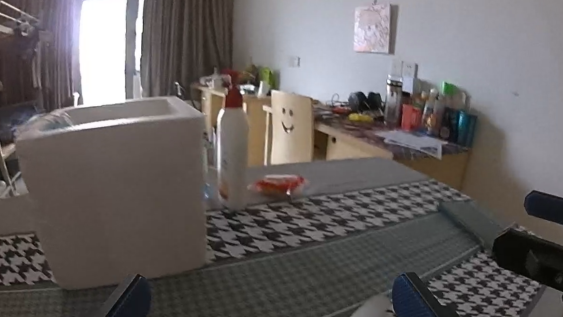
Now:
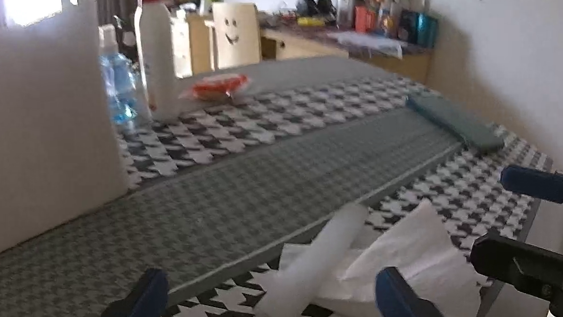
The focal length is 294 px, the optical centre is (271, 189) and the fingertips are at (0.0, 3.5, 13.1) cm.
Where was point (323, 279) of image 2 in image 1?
out of view
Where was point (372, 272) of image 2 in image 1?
out of view
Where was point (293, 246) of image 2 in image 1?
out of view
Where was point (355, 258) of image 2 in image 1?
out of view
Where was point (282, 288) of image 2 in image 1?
out of view
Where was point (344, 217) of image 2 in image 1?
[372, 304]
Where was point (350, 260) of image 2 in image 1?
out of view
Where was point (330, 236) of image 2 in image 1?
out of view
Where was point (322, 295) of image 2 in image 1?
out of view
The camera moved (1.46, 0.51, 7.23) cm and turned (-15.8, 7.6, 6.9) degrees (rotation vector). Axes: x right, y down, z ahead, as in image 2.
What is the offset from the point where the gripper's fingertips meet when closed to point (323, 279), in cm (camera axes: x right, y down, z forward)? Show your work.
Match in image 1: out of view, so can't triangulate
Depth by eye ≈ 15.5 cm
Right of the camera ≈ 2.9 cm
Down from the camera ≈ 4.9 cm
From the fingertips = (right, down, depth) - fingertips = (2.9, 4.9, 15.5) - (0.0, 3.5, 13.1) = (2.9, 1.4, 2.4) cm
Is that point where the fingertips would close? no
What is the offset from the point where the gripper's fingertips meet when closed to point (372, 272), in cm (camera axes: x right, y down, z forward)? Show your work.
Match in image 1: out of view, so can't triangulate
Depth by eye ≈ 14.8 cm
Right of the camera ≈ 5.5 cm
Down from the camera ≈ 4.5 cm
From the fingertips = (right, down, depth) - fingertips = (5.5, 4.5, 14.8) - (0.0, 3.5, 13.1) = (5.5, 1.0, 1.7) cm
Is that point where the fingertips would close? no
